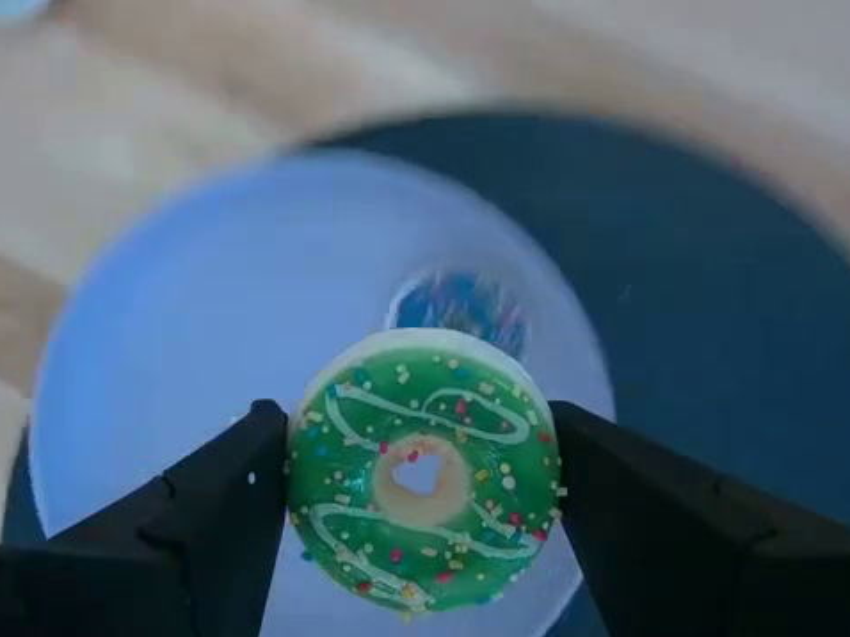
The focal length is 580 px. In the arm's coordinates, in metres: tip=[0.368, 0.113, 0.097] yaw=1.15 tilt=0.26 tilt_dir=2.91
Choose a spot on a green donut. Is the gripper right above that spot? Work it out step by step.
Green donut: at (422, 467)
Where the gripper would land: (416, 420)
Gap right in the picture ≈ -0.001 m
Gap up in the picture ≈ -0.001 m
Picture right, in the arm's axes = (cos(yaw), sin(yaw)) = (cos(1.15), sin(1.15)) = (0.408, 0.913)
Picture up, in the arm's axes = (-sin(yaw), cos(yaw)) = (-0.913, 0.408)
Move = gap right · picture right + gap up · picture up = -0.001 · (0.408, 0.913) + (-0.001) · (-0.913, 0.408) = (0.001, -0.001) m
Goal = tip + move = (0.368, 0.113) + (0.001, -0.001) = (0.369, 0.112) m
Length of the move = √(0.001² + (-0.001)²) = 0.001 m
Lined up (within 0.02 m)? 0.001 < 0.02, so yes
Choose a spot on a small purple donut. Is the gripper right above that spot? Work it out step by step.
Small purple donut: at (463, 306)
Where the gripper would land: (416, 420)
Gap right in the picture ≈ 0.019 m
Gap up in the picture ≈ 0.015 m
Picture right, in the arm's axes = (cos(yaw), sin(yaw)) = (cos(1.15), sin(1.15)) = (0.408, 0.913)
Picture up, in the arm's axes = (-sin(yaw), cos(yaw)) = (-0.913, 0.408)
Move = gap right · picture right + gap up · picture up = 0.019 · (0.408, 0.913) + 0.015 · (-0.913, 0.408) = (-0.006, 0.023) m
Goal = tip + move = (0.368, 0.113) + (-0.006, 0.023) = (0.362, 0.136) m
Length of the move = √((-0.006)² + 0.023²) = 0.024 m
Lined up (within 0.02 m)? 0.024 ≥ 0.02, so no
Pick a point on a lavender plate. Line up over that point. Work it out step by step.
Lavender plate: at (185, 338)
Where the gripper would land: (416, 420)
Gap right in the picture ≈ -0.078 m
Gap up in the picture ≈ 0.001 m
Picture right, in the arm's axes = (cos(yaw), sin(yaw)) = (cos(1.15), sin(1.15)) = (0.408, 0.913)
Picture up, in the arm's axes = (-sin(yaw), cos(yaw)) = (-0.913, 0.408)
Move = gap right · picture right + gap up · picture up = -0.078 · (0.408, 0.913) + 0.001 · (-0.913, 0.408) = (-0.033, -0.071) m
Goal = tip + move = (0.368, 0.113) + (-0.033, -0.071) = (0.335, 0.042) m
Length of the move = √((-0.033)² + (-0.071)²) = 0.078 m
Lined up before moving (within 0.02 m)? 0.078 ≥ 0.02, so no
